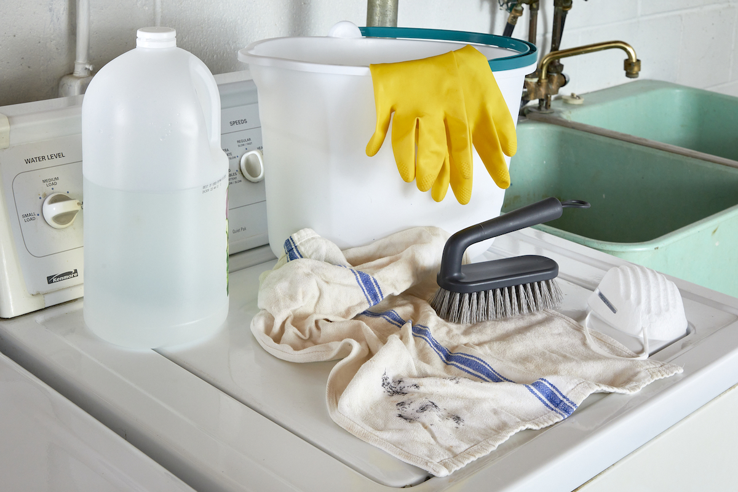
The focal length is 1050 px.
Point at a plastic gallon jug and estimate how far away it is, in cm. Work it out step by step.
Pixel: (155, 198)
Opposite edges: (152, 27), (155, 346)
Span in pixels = sqrt((155 - 152)^2 + (346 - 27)^2) = 319 px
True span: about 30.9 cm
Depth = focal length * true span / span in pixels = 1050 * 30.9 / 319 = 101.7 cm
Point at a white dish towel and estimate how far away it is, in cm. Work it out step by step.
Pixel: (428, 354)
Opposite edges: (259, 298), (679, 372)
Span in pixels = sqrt((679 - 259)^2 + (372 - 298)^2) = 426 px
True span: about 41.4 cm
Depth = focal length * true span / span in pixels = 1050 * 41.4 / 426 = 102.0 cm
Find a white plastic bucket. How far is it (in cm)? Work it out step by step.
Pixel: (344, 126)
Opposite edges: (265, 162), (532, 69)
Span in pixels = sqrt((532 - 265)^2 + (162 - 69)^2) = 283 px
True span: about 30.9 cm
Depth = focal length * true span / span in pixels = 1050 * 30.9 / 283 = 114.6 cm
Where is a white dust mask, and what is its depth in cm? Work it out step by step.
Pixel: (638, 304)
Opposite edges: (593, 292), (686, 320)
Span in pixels = sqrt((686 - 593)^2 + (320 - 292)^2) = 97 px
True span: about 10.2 cm
Depth = focal length * true span / span in pixels = 1050 * 10.2 / 97 = 110.4 cm
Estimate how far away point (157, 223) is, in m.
1.018
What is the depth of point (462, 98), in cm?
108.0
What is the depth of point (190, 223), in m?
1.035
